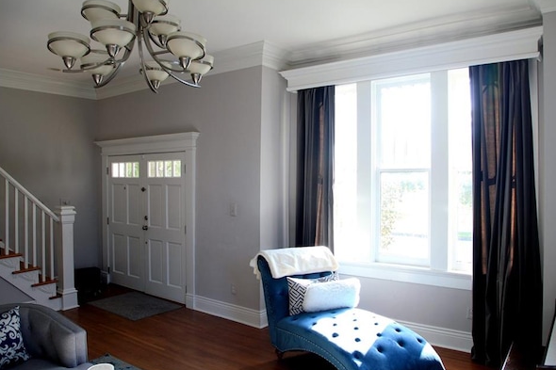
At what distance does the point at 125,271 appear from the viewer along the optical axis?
18.8 ft

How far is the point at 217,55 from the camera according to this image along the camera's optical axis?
4.40 m

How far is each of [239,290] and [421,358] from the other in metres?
2.22

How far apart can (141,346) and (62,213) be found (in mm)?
2020

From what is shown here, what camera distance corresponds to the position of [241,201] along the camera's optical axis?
172 inches

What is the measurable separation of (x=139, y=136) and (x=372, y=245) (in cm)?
329

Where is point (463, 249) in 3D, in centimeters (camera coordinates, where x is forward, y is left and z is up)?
(362, -164, -57)

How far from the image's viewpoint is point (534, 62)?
10.4ft

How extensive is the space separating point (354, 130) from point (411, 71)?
0.82 meters

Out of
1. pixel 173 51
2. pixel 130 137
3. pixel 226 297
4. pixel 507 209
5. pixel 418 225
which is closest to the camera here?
pixel 173 51

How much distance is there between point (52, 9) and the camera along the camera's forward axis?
332 cm

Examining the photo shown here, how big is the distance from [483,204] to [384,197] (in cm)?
95

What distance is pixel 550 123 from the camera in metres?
2.86

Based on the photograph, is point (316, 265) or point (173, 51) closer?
point (173, 51)

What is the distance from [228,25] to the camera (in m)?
3.61

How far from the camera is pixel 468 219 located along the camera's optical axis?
141 inches

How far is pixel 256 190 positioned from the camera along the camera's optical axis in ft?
13.9

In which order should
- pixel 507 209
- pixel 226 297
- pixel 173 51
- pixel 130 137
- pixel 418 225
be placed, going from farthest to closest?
pixel 130 137
pixel 226 297
pixel 418 225
pixel 507 209
pixel 173 51

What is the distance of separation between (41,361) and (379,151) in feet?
10.5

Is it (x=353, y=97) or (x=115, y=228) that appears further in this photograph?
(x=115, y=228)

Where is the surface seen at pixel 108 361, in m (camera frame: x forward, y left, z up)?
(3.40, 1.39, -1.46)

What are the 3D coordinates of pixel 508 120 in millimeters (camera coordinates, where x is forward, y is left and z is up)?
(3198, -1816, 505)
